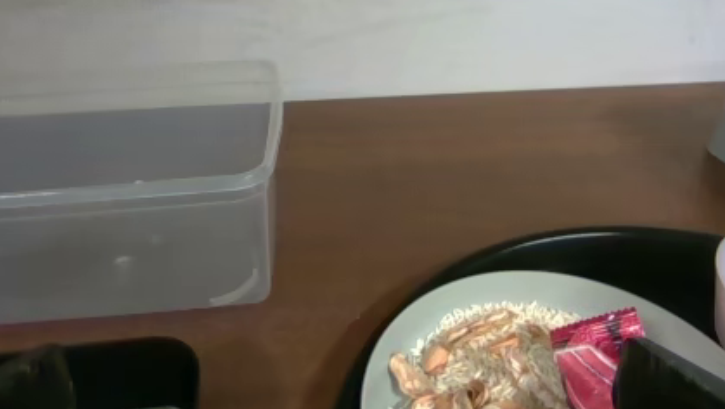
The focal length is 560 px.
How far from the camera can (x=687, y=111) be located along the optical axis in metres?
0.58

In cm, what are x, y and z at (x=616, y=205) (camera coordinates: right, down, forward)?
(19.6, 0.0, 43.9)

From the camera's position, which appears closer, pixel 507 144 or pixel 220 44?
pixel 507 144

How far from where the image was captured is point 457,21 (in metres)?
0.58

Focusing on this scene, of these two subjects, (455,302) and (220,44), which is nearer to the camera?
(455,302)

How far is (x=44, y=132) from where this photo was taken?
44.5cm

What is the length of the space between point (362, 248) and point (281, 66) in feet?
0.93

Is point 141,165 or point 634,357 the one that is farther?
point 141,165

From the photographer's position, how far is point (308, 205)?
446 millimetres

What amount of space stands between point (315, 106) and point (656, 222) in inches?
13.58

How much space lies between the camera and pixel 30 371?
8.4 cm

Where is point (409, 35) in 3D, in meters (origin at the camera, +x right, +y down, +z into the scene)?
(0.049, -0.180, 0.589)

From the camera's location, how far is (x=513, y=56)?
1.999 ft

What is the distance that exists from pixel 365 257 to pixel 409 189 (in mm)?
94

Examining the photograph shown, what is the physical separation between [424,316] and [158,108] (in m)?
0.27

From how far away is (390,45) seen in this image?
1.949 ft

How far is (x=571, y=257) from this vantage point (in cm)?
37.4

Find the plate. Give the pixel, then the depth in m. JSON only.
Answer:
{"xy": [487, 292], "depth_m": 0.333}
